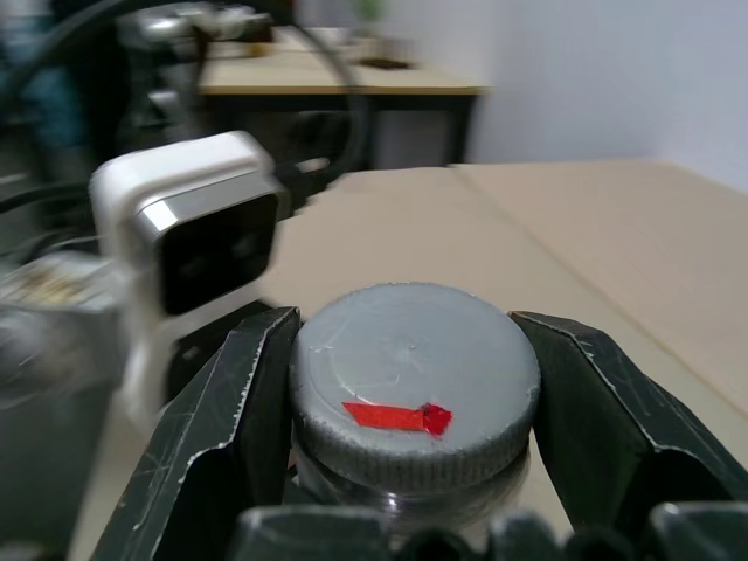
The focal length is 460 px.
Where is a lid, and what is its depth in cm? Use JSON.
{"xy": [414, 380], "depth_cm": 8.0}
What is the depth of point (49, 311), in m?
0.192
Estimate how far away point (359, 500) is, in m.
0.074
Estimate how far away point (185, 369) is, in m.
0.155
